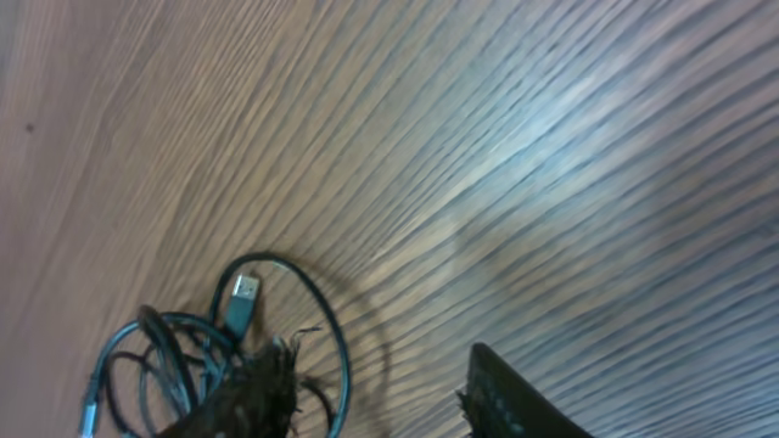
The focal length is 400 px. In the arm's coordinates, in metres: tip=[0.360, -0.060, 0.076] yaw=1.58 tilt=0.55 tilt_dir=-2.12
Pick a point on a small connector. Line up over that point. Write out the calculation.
Small connector: at (239, 315)
Where the gripper would land: (479, 272)
Gap right in the image ≈ -0.148 m
Gap up in the image ≈ -0.050 m
Image right, in the arm's axes = (cos(yaw), sin(yaw)) = (cos(1.58), sin(1.58)) = (-0.009, 1.000)
Image up, in the arm's axes = (-sin(yaw), cos(yaw)) = (-1.000, -0.009)
Move = gap right · image right + gap up · image up = -0.148 · (-0.009, 1.000) + (-0.050) · (-1.000, -0.009) = (0.051, -0.148) m
Target = tip + move = (0.360, -0.060) + (0.051, -0.148) = (0.411, -0.208) m
Distance to move = √(0.051² + (-0.148)²) = 0.157 m
Lined up to begin with (within 0.02 m)? 0.157 ≥ 0.02, so no
